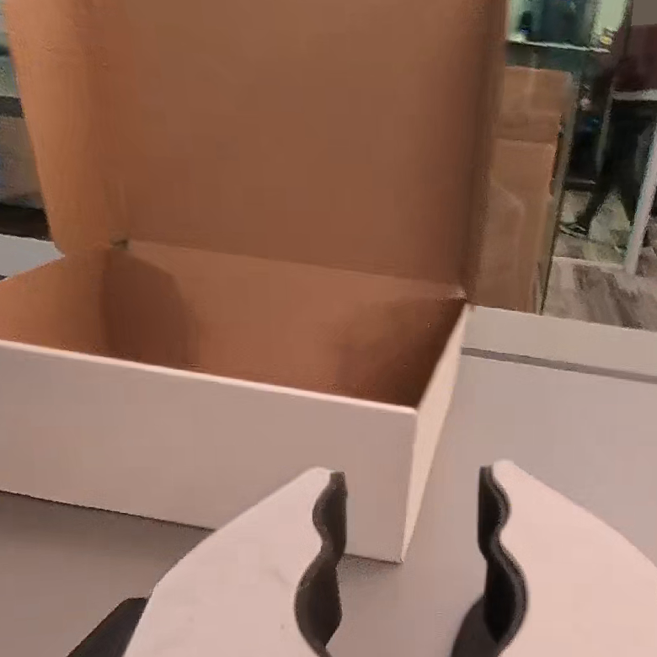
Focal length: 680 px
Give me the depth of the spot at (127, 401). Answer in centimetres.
Around 40.4 centimetres.
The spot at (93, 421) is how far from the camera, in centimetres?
Around 41.6 centimetres.
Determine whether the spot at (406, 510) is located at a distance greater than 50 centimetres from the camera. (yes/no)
No.
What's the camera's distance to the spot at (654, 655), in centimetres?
Around 7.0 centimetres.
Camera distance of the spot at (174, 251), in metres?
Around 0.664 metres.
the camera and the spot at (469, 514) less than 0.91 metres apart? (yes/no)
Yes.
